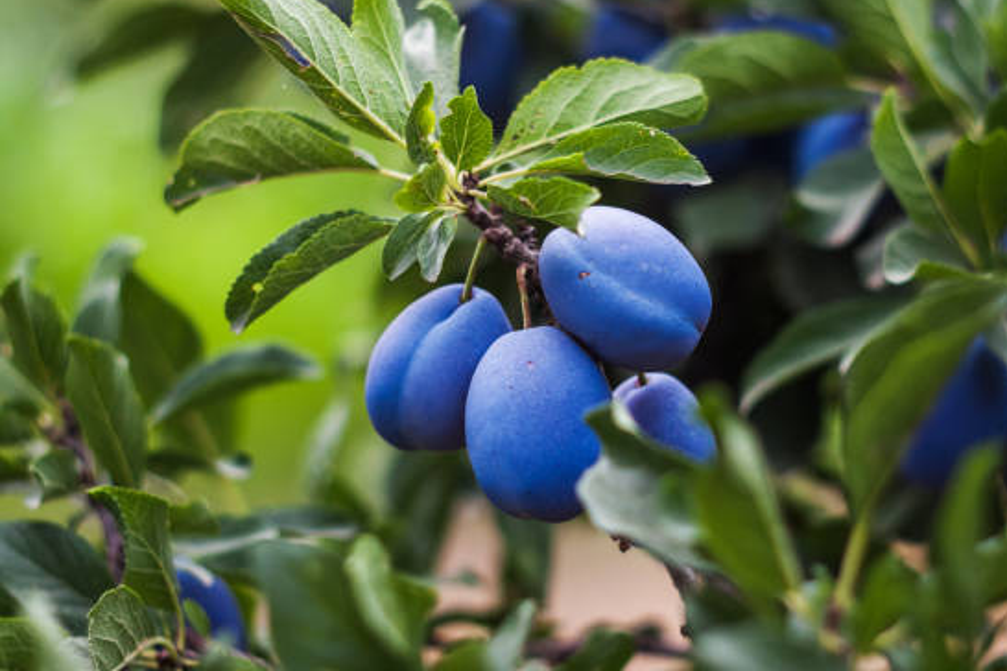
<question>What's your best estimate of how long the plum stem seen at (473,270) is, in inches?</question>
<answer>0.7 in.</answer>
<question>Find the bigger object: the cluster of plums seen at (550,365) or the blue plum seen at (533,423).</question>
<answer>The cluster of plums.</answer>
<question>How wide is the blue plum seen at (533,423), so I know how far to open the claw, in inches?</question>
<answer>1.1 in.</answer>
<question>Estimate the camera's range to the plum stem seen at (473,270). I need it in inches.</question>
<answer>16.0 in.</answer>
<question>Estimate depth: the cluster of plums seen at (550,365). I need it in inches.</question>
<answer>15.0 in.</answer>
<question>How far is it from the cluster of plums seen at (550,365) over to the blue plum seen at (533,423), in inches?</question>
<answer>0.5 in.</answer>
